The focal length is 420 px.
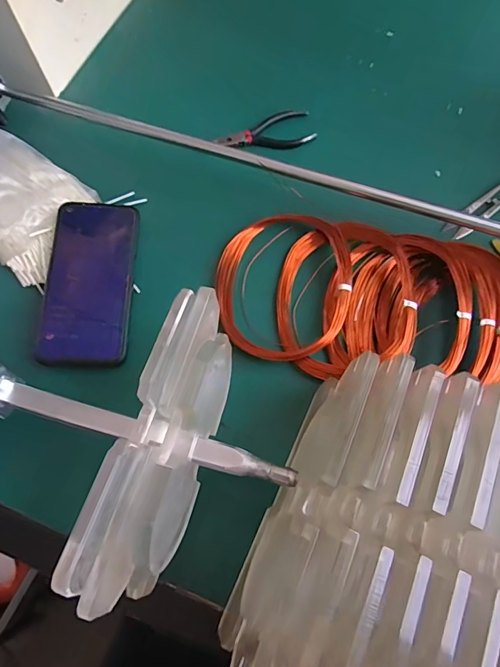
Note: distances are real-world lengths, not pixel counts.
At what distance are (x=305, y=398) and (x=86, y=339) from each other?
0.651 feet

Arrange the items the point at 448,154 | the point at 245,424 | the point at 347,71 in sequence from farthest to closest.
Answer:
1. the point at 347,71
2. the point at 448,154
3. the point at 245,424

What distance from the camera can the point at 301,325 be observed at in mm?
382

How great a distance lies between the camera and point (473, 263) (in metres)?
0.371

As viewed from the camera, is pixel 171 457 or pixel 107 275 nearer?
pixel 171 457

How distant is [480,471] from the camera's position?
0.238 m

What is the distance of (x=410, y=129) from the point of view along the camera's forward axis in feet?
1.567

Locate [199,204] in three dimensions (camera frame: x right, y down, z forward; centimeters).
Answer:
(-6.0, -15.3, 50.1)

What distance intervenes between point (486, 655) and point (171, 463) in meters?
0.189

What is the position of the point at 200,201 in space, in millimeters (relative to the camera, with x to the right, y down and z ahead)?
(-59, -157, 502)

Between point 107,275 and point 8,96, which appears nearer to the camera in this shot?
point 107,275

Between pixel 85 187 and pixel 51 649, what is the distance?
37.75 inches

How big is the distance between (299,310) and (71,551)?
261 millimetres

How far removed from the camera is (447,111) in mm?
484

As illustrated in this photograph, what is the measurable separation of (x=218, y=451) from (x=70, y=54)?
1.675 feet

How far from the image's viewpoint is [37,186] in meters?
0.433

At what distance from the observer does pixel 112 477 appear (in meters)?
0.234

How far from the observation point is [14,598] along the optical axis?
750 millimetres

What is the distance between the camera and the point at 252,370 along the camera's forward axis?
0.369 m

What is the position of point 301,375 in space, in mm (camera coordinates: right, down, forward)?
(44, 36, 365)

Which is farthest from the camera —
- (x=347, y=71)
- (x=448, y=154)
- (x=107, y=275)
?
(x=347, y=71)

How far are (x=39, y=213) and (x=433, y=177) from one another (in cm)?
40.9

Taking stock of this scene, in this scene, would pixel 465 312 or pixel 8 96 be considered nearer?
pixel 465 312
